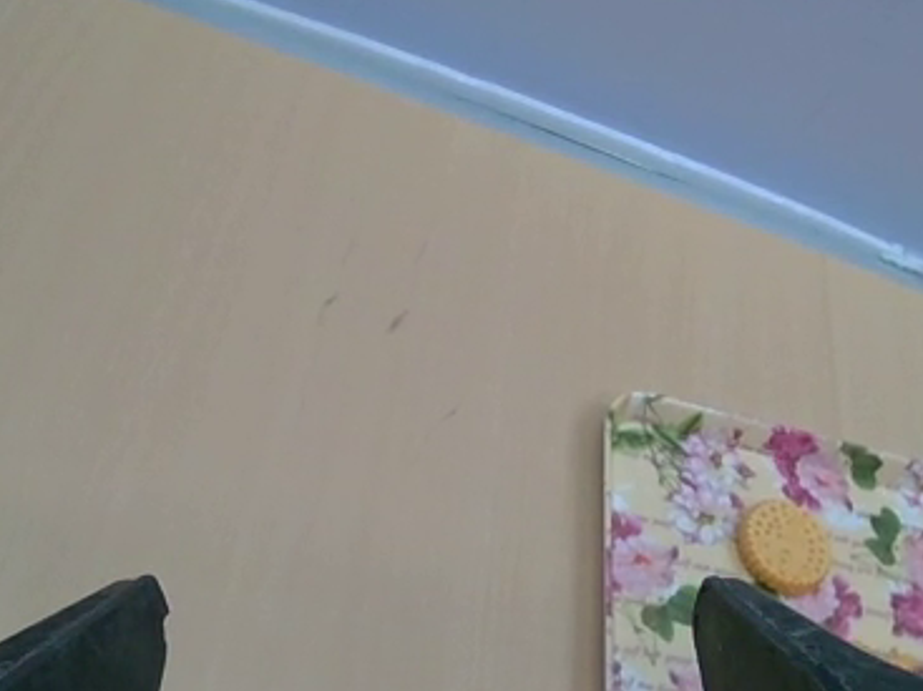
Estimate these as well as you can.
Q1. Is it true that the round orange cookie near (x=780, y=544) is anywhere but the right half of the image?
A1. no

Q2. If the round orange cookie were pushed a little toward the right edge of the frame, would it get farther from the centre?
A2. yes

